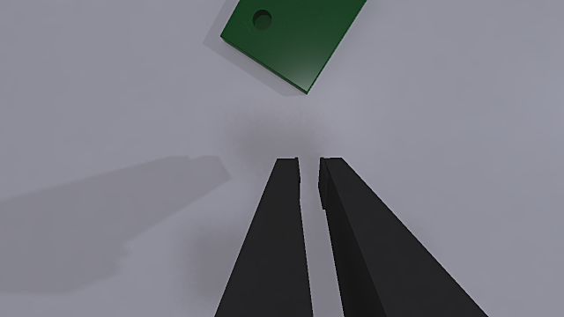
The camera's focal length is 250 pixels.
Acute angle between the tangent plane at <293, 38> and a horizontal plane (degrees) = 0
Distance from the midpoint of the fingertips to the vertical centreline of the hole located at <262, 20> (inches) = 2.9
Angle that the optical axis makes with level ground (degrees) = 81
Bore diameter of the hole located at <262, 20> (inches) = 0.4
